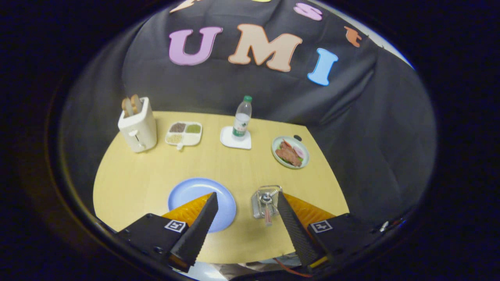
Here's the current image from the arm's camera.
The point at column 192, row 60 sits 0.46 meters from the camera.
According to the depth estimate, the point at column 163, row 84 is 0.53 meters from the camera.
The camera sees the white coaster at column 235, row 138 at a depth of 0.56 meters.
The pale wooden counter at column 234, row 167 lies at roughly 0.47 meters from the camera.
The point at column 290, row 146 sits 0.59 meters from the camera.
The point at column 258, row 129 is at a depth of 0.68 meters.
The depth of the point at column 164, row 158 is 0.40 meters.
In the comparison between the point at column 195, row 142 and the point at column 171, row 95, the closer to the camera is the point at column 195, row 142.
